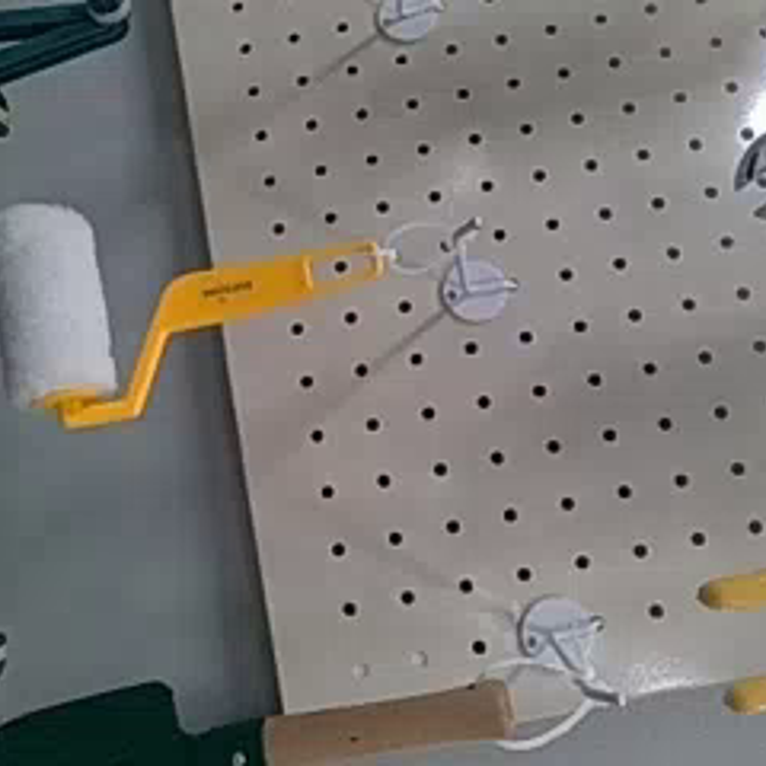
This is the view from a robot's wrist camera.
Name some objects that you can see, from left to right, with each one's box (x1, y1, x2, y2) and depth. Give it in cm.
white round hook: [440, 259, 520, 322], 36.3 cm
white round hook: [517, 597, 603, 667], 32.9 cm

